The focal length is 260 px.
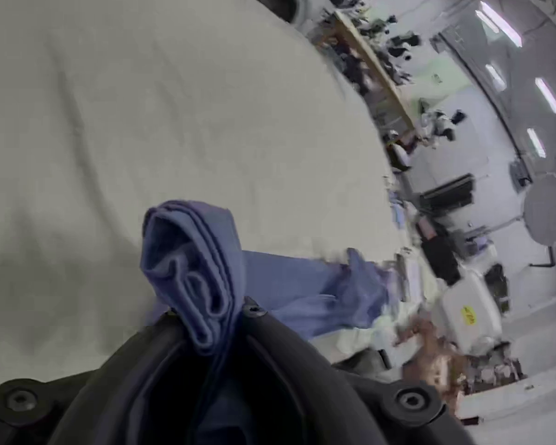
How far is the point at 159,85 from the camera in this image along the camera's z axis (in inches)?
11.36

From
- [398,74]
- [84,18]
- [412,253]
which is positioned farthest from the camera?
[398,74]

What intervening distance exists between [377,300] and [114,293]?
46.4cm

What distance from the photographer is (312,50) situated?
97.7 centimetres

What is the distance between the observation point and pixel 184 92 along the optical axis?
32.2 centimetres

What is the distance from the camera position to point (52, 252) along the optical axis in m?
0.158

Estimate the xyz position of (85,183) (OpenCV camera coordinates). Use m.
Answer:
(-0.172, -0.031, 0.193)

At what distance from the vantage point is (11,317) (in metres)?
0.119

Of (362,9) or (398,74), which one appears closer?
(398,74)

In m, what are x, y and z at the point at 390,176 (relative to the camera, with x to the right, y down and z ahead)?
(0.527, -0.189, 1.162)

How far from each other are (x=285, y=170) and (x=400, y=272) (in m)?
0.628

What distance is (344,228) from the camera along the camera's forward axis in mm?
591

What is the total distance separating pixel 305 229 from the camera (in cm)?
45.9

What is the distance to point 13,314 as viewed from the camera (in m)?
0.121

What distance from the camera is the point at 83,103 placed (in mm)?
199

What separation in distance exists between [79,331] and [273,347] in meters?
0.181

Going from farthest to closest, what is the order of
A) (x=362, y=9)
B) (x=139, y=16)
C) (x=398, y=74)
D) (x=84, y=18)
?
1. (x=362, y=9)
2. (x=398, y=74)
3. (x=139, y=16)
4. (x=84, y=18)

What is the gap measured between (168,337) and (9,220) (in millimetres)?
181

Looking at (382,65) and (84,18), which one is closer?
(84,18)

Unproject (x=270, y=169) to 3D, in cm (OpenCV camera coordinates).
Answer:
(-1.1, -8.6, 42.8)

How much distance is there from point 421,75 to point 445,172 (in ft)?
6.395

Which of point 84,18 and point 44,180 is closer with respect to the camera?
point 44,180

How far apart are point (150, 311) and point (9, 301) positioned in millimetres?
127
